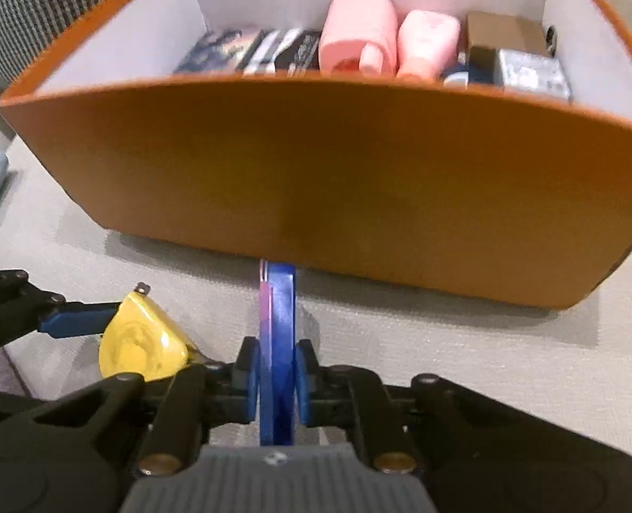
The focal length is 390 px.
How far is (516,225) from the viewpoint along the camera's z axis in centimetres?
13.0

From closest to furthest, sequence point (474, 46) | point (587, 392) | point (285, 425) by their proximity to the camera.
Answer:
point (285, 425) → point (587, 392) → point (474, 46)

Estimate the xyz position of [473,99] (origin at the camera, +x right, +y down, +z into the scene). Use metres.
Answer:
(0.041, -0.040, 0.091)

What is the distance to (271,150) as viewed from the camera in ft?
0.431

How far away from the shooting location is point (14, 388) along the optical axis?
8.20 inches

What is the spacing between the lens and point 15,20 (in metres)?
0.247

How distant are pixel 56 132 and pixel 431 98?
0.530 feet

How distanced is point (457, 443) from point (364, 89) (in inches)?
3.39

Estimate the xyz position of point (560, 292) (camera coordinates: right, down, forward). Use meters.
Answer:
(0.113, 0.016, 0.159)

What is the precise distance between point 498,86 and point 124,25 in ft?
0.805

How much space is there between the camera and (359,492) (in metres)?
0.051

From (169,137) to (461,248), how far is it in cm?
12.0

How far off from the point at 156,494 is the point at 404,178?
11.1 centimetres

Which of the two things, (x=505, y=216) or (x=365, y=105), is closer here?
(x=365, y=105)

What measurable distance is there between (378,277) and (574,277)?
9.4cm

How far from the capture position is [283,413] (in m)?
0.121

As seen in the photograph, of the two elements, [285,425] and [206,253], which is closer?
[285,425]

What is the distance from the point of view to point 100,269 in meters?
0.251

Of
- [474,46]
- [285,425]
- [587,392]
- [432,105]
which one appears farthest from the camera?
[474,46]

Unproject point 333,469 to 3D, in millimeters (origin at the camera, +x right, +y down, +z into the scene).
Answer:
(3, 33, 56)

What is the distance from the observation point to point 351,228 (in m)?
0.162

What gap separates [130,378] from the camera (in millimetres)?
83

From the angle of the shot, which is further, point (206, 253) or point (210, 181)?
point (206, 253)
